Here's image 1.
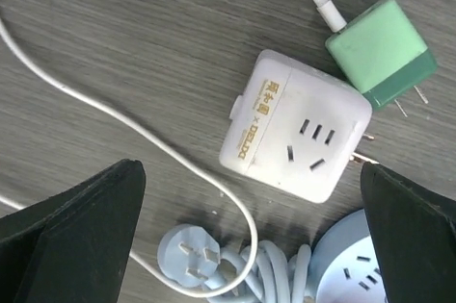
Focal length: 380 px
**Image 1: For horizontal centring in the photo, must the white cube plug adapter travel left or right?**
left

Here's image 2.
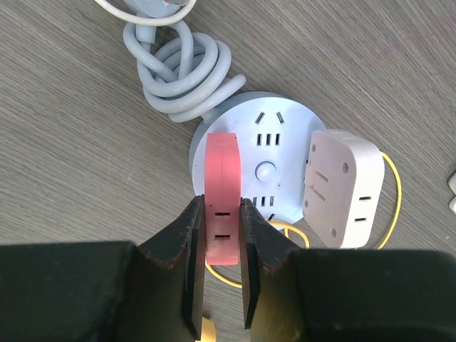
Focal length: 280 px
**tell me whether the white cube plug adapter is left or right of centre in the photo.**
right

